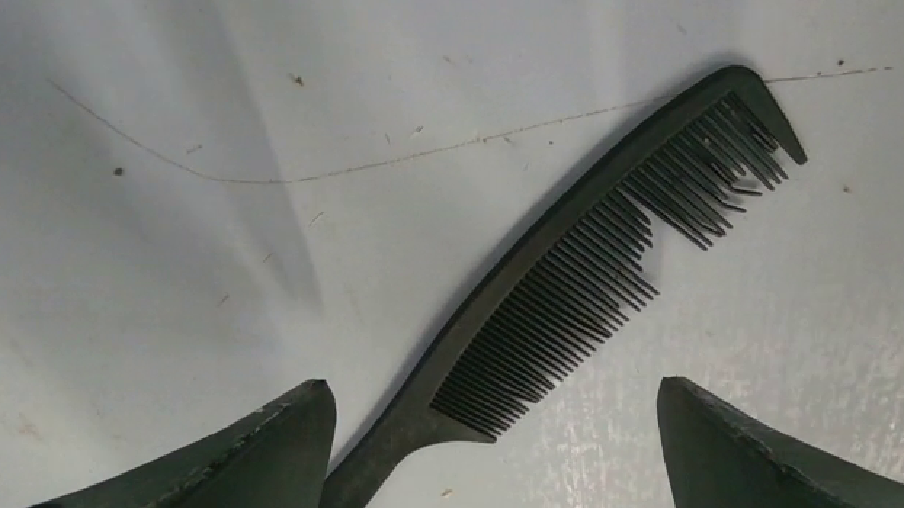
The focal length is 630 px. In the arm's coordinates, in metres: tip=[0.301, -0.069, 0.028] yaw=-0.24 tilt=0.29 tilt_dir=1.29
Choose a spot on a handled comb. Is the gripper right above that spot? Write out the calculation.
Handled comb: at (577, 275)
Where the gripper would land: (493, 346)
Error right in the picture ~ 0.020 m
Error up in the picture ~ 0.021 m
Picture right, in the arm's axes = (cos(yaw), sin(yaw)) = (cos(-0.24), sin(-0.24)) = (0.971, -0.238)
Picture up, in the arm's axes = (-sin(yaw), cos(yaw)) = (0.238, 0.971)
Move = error right * picture right + error up * picture up = 0.020 * (0.971, -0.238) + 0.021 * (0.238, 0.971) = (0.024, 0.016) m
Target = tip + move = (0.301, -0.069) + (0.024, 0.016) = (0.325, -0.053) m
Length of the move = sqrt(0.024**2 + 0.016**2) = 0.029 m
Lined up (within 0.02 m)? 0.029 >= 0.02, so no
